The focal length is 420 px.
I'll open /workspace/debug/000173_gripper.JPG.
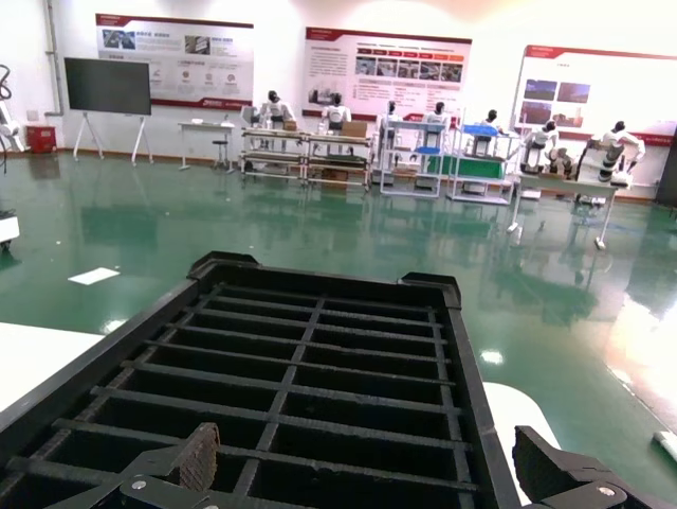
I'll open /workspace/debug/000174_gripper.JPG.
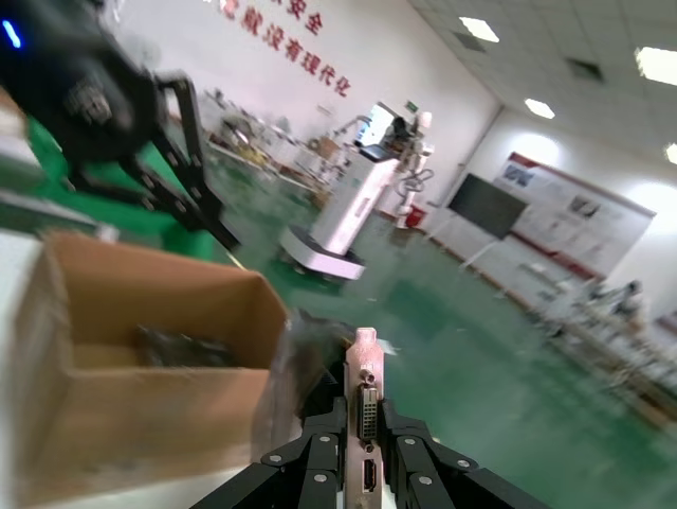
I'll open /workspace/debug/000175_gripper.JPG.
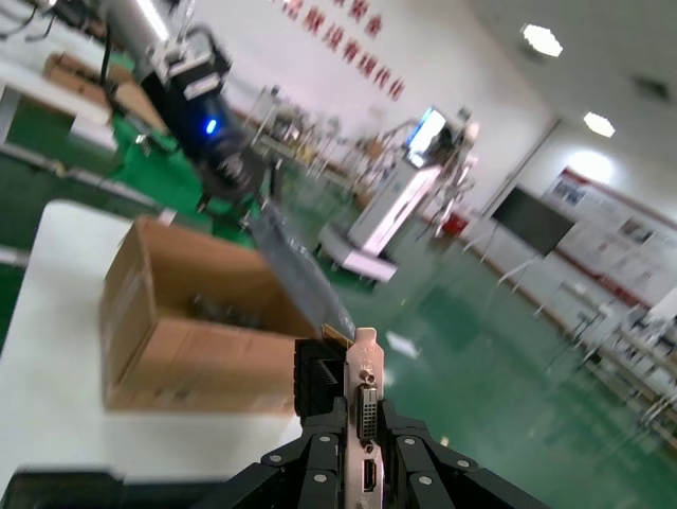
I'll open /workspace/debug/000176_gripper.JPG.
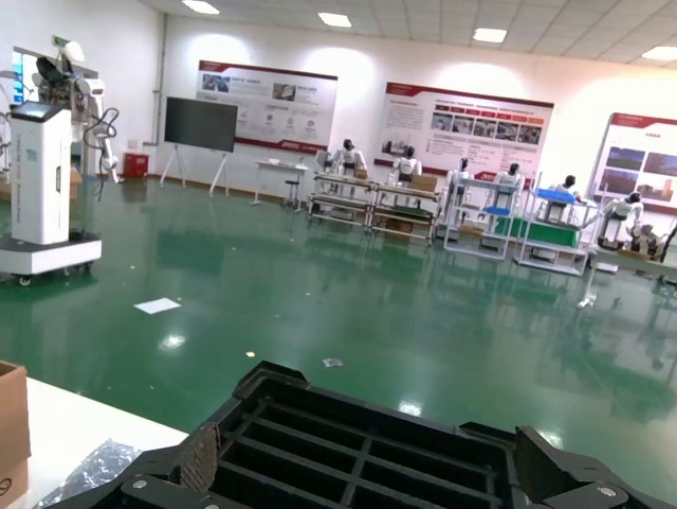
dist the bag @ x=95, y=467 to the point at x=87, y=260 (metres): 3.0
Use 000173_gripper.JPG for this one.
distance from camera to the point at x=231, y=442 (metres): 0.3
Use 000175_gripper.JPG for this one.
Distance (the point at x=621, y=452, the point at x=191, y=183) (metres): 4.5
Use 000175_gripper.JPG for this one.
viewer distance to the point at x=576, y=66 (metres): 6.1
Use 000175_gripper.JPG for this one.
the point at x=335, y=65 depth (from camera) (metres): 6.8
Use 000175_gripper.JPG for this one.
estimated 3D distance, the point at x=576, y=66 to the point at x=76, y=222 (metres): 7.1
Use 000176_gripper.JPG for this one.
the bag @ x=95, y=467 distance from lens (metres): 0.5
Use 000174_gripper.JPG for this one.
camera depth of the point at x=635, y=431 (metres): 4.4
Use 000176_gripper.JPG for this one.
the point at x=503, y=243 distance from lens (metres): 6.2
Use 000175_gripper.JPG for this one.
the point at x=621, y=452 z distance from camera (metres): 3.9
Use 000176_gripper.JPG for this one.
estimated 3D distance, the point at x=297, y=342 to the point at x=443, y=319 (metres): 1.4
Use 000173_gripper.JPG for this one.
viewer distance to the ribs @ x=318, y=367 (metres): 0.4
